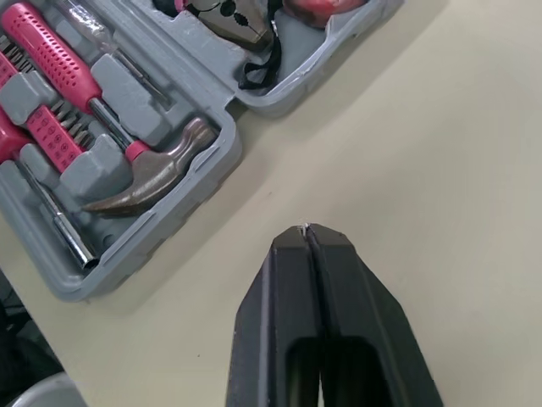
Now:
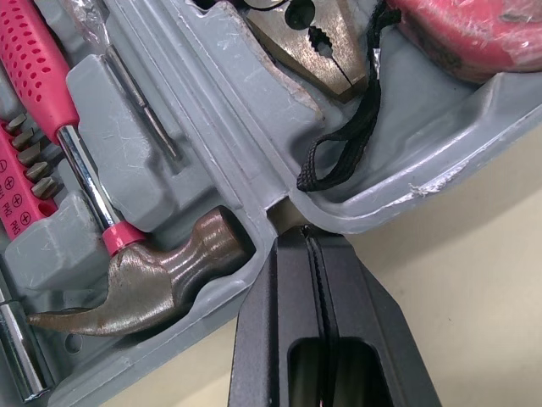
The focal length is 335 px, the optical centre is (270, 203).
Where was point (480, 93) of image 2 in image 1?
[326, 28]
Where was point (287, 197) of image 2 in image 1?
[235, 96]
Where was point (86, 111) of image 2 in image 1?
[106, 84]
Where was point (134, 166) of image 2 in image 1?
[141, 106]
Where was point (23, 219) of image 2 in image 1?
[70, 157]
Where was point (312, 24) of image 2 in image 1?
[235, 12]
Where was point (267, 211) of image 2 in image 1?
[225, 107]
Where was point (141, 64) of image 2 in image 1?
[139, 52]
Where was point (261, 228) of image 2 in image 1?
[222, 114]
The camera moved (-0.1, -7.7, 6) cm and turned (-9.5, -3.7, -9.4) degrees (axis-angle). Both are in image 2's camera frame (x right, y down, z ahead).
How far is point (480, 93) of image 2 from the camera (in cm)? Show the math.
In image 1: (326, 28)
Lens distortion: small
Without the rotation = (326, 28) rotated by (9.5, 3.7, 9.4) degrees = (392, -38)
Parallax in y = -38 - 93 = -131 px
Pixels from centre = -38 - 203 = -241 px
Depth = (focal length · move down - pixels from centre · move ahead) / parallax = (335 · (-7.7) - (-241) · 6) / (-131) = (-2579.5 - (-1446)) / (-131) = -1133.5 / (-131) = 8.7 cm
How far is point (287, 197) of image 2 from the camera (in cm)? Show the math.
In image 1: (235, 96)
Lens distortion: small
Without the rotation = (235, 96) rotated by (9.5, 3.7, 9.4) degrees = (279, 29)
Parallax in y = 29 - 197 = -168 px
Pixels from centre = 29 - 203 = -174 px
Depth = (focal length · move down - pixels from centre · move ahead) / parallax = (335 · (-7.7) - (-174) · 6) / (-168) = (-2579.5 - (-1044)) / (-168) = -1535.5 / (-168) = 9.1 cm
